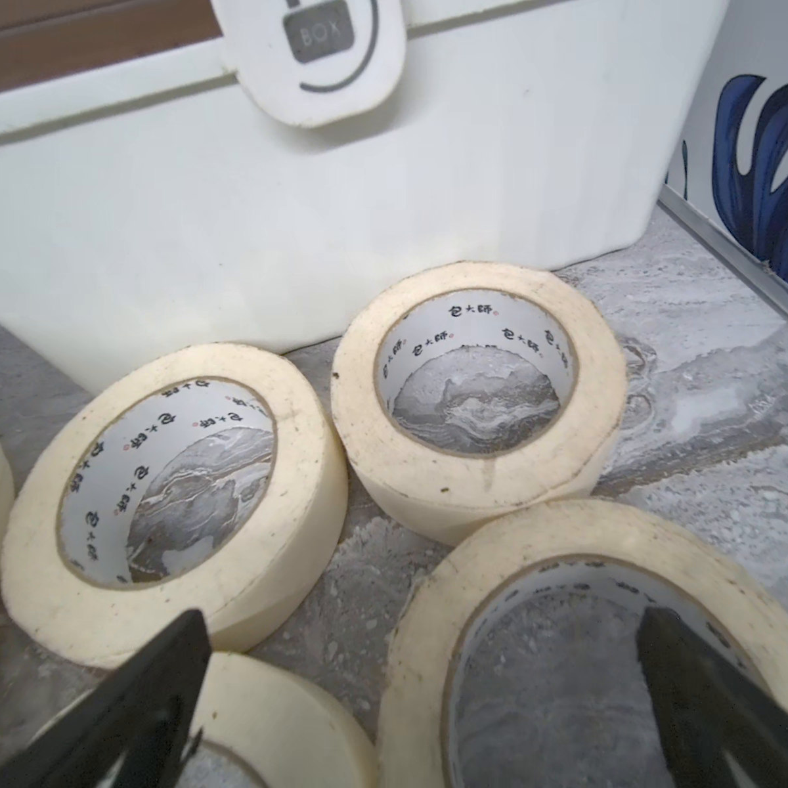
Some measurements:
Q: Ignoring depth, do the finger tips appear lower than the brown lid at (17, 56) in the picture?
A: Yes.
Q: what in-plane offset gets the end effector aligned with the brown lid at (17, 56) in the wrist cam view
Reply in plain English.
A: The end effector points straight at the brown lid at (17, 56) after shifting 11.5 centimeters to the left and 11.0 centimeters up.
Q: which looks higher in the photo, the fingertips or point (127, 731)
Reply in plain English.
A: In the photo, the fingertips appear higher than point (127, 731).
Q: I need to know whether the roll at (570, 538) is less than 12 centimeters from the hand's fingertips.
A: Yes
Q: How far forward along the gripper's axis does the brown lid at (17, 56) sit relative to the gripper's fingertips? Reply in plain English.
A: Moving straight along its axis, the tool tip reaches the level of the brown lid at (17, 56) after 8.3 centimeters.
